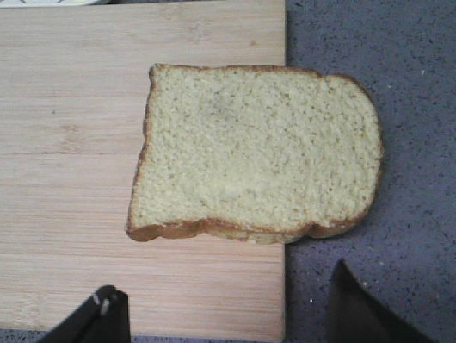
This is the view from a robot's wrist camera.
Say the cutting board at 46,85 is blown leftward. Does it drift toward the edge or the middle of the image?
the edge

In a list sorted by increasing x-coordinate, would an object exactly at the image centre come before or after the cutting board at 46,85?
after

